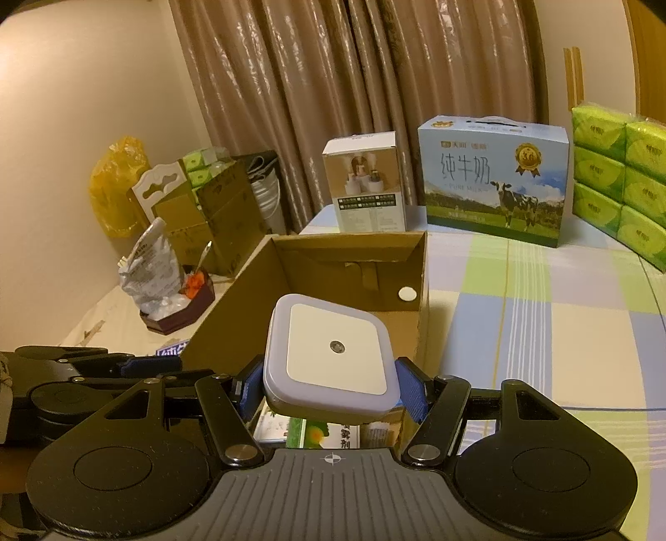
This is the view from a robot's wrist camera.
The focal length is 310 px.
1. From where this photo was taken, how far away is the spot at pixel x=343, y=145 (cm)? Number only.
54.0
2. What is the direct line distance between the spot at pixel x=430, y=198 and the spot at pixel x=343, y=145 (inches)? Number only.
7.7
